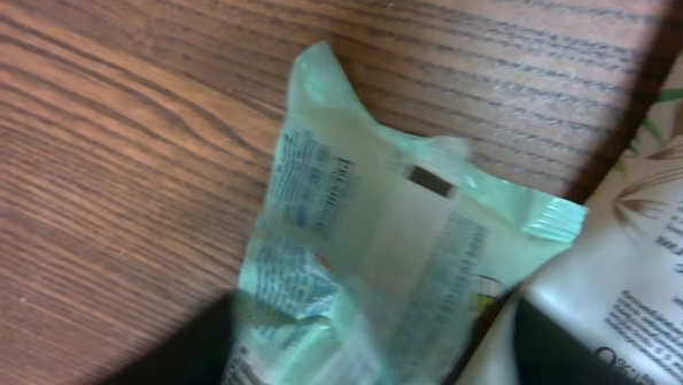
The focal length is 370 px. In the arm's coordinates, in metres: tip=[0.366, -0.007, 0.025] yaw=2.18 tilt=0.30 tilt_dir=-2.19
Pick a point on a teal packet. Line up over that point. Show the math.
Teal packet: pixel (396, 239)
Where the gripper would land: (365, 311)
Gap right in the picture ≈ 0.008 m
Gap up in the picture ≈ 0.020 m
Picture right, in the arm's axes = (cos(yaw), sin(yaw)) = (cos(2.18), sin(2.18)) = (-0.572, 0.820)
Picture up, in the arm's axes = (-sin(yaw), cos(yaw)) = (-0.820, -0.572)
Move = gap right × picture right + gap up × picture up = 0.008 × (-0.572, 0.820) + 0.020 × (-0.820, -0.572) = (-0.021, -0.005) m
New position = tip + move = (0.366, -0.007) + (-0.021, -0.005) = (0.345, -0.012) m
Distance to move = √((-0.021)² + (-0.005)²) = 0.022 m
Already lined up (within 0.02 m)? 0.022 ≥ 0.02, so no
